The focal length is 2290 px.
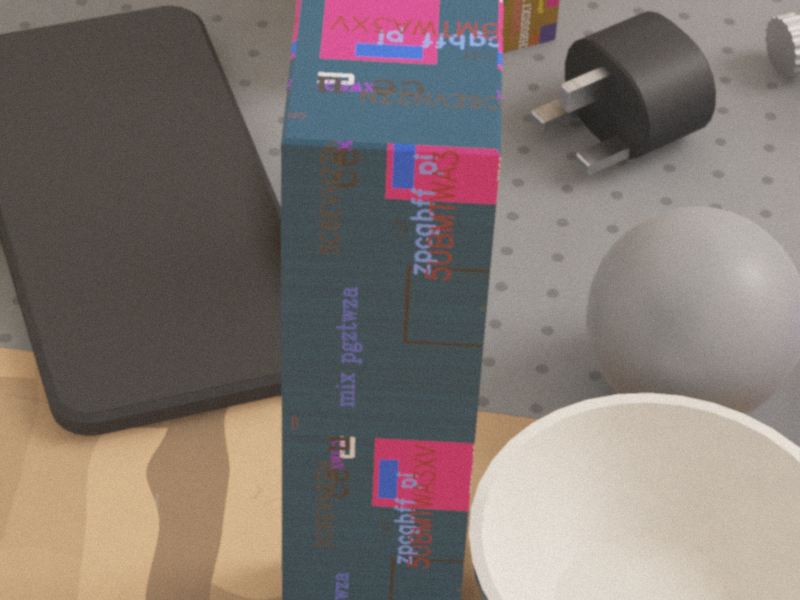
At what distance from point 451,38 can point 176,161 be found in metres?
0.241

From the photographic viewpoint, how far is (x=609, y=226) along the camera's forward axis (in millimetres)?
658

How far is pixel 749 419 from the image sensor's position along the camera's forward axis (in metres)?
0.564

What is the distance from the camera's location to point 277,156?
674 millimetres

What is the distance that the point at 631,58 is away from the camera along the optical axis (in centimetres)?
65.9

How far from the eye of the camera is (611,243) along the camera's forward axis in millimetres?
653

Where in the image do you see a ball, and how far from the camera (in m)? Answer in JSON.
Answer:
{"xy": [696, 310], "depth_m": 0.566}

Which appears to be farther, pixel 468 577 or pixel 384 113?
pixel 468 577

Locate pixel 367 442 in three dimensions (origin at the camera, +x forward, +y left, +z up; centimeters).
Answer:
(46.5, 0.7, -2.9)

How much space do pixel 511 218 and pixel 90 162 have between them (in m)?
0.122

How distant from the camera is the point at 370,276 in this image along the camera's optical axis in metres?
0.431

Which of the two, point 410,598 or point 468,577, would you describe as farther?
point 468,577

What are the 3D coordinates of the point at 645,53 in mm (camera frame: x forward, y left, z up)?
(661, -71, 71)

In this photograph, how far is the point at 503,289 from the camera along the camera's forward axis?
639mm

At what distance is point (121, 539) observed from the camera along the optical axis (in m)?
0.573

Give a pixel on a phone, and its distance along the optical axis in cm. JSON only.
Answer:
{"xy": [136, 222], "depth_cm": 64.0}

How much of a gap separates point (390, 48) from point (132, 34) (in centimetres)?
28.5

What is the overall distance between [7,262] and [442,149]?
25.6 cm
